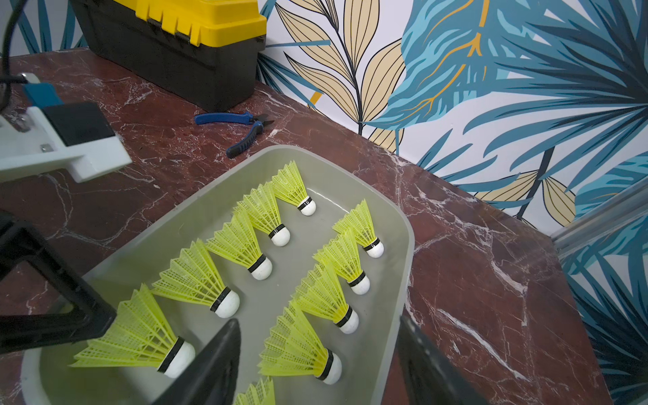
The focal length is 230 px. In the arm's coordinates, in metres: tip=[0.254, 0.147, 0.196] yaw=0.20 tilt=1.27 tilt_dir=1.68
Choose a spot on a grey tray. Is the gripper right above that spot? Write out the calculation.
Grey tray: at (55, 383)
Where the gripper would land: (271, 393)
Offset right in the picture ≈ -0.152 m
Offset up in the picture ≈ -0.005 m, ignoring height (the point only appears above the landing spot because of the viewpoint)
Picture right, in the arm's axes = (cos(yaw), sin(yaw)) = (cos(0.20), sin(0.20)) = (0.980, 0.199)
Picture up, in the arm's axes = (-sin(yaw), cos(yaw)) = (-0.199, 0.980)
Move = offset right × picture right + offset up × picture up = -0.152 × (0.980, 0.199) + (-0.005) × (-0.199, 0.980) = (-0.148, -0.035) m
Target = tip + move = (0.254, 0.147) + (-0.148, -0.035) = (0.106, 0.112) m
Length of the move = √((-0.148)² + (-0.035)²) = 0.152 m
Lined up (within 0.02 m)? 0.152 ≥ 0.02, so no
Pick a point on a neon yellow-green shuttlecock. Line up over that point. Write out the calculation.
Neon yellow-green shuttlecock: at (356, 220)
Where the gripper would land: (271, 393)
Offset right in the picture ≈ 0.089 m
Offset up in the picture ≈ 0.181 m
Picture right, in the arm's axes = (cos(yaw), sin(yaw)) = (cos(0.20), sin(0.20)) = (0.980, 0.199)
Picture up, in the arm's axes = (-sin(yaw), cos(yaw)) = (-0.199, 0.980)
Move = offset right × picture right + offset up × picture up = 0.089 × (0.980, 0.199) + 0.181 × (-0.199, 0.980) = (0.051, 0.195) m
Target = tip + move = (0.254, 0.147) + (0.051, 0.195) = (0.305, 0.342) m
Length of the move = √(0.051² + 0.195²) = 0.202 m
Already lined up (within 0.02 m)? 0.202 ≥ 0.02, so no
